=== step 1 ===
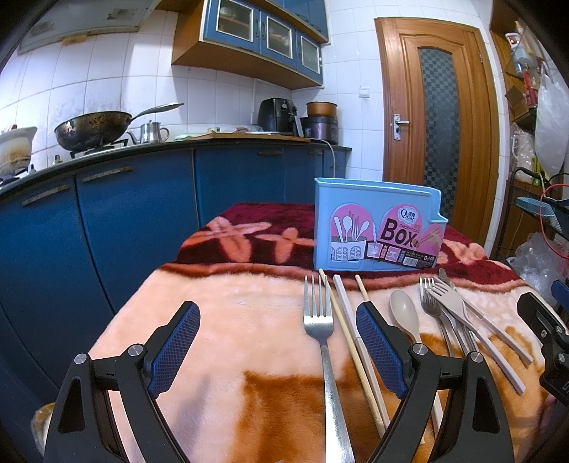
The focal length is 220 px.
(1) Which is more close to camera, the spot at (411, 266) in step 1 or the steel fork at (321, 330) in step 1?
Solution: the steel fork at (321, 330) in step 1
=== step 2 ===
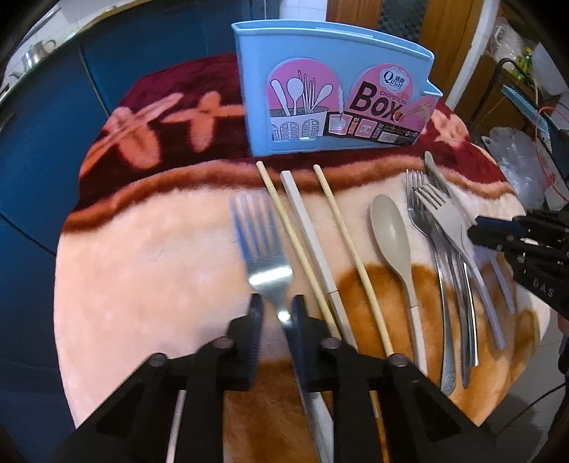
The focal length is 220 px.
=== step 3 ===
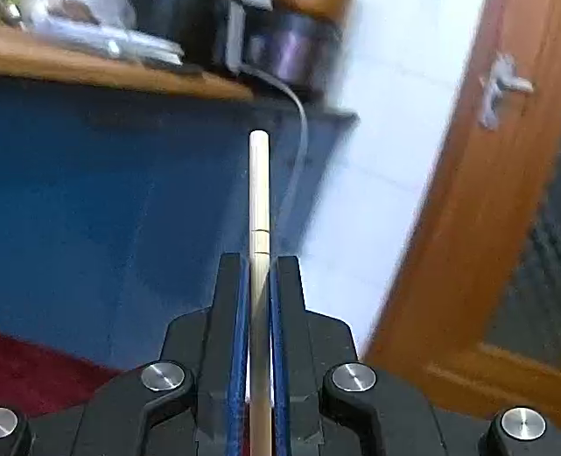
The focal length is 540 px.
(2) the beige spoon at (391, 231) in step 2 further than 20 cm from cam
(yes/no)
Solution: no
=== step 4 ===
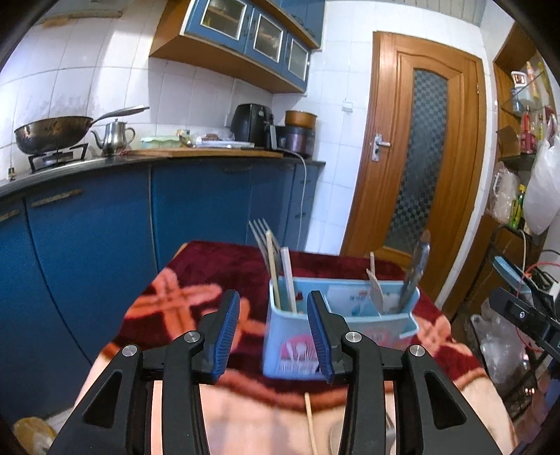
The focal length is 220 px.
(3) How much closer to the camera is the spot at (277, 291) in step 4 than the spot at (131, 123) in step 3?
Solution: 54.8 cm
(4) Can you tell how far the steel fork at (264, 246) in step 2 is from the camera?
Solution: 13.6 cm
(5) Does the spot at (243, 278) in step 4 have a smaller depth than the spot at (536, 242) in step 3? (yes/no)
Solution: yes
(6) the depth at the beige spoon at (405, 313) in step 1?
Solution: 17.2 cm
